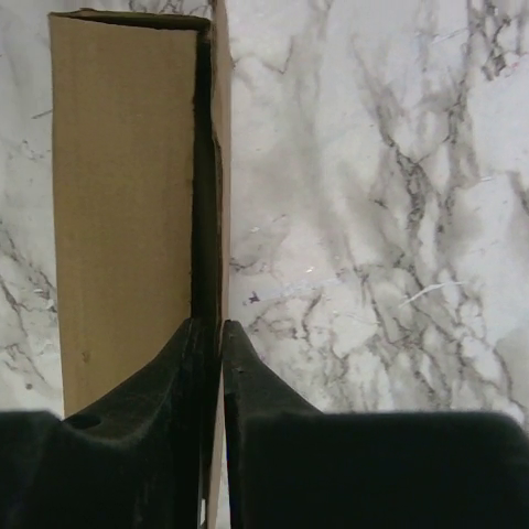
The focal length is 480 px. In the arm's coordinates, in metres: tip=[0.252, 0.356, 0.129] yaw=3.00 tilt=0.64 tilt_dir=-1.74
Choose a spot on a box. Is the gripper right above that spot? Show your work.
Box: at (142, 65)
Where the gripper would land: (218, 255)
Offset right in the picture ≈ -0.021 m
Offset up in the picture ≈ 0.079 m
Picture right, in the arm's axes = (cos(yaw), sin(yaw)) = (cos(3.00), sin(3.00)) = (-0.990, 0.141)
Picture up, in the arm's axes = (-sin(yaw), cos(yaw)) = (-0.141, -0.990)
Move = offset right * picture right + offset up * picture up = -0.021 * (-0.990, 0.141) + 0.079 * (-0.141, -0.990) = (0.010, -0.081) m
Target = tip + move = (0.252, 0.356) + (0.010, -0.081) = (0.262, 0.275) m
Length of the move = sqrt(0.010^2 + (-0.081)^2) = 0.082 m
Lined up (within 0.02 m)? 0.082 >= 0.02, so no
